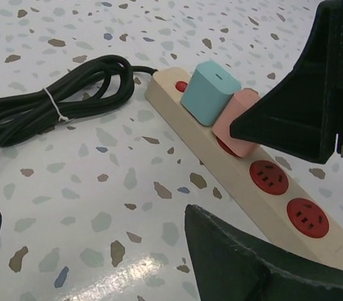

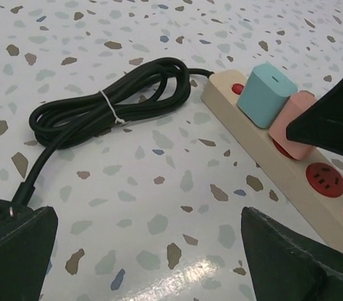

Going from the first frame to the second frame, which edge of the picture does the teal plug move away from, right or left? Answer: left
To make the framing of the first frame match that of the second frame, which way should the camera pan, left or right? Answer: left
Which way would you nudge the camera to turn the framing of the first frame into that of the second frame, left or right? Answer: left
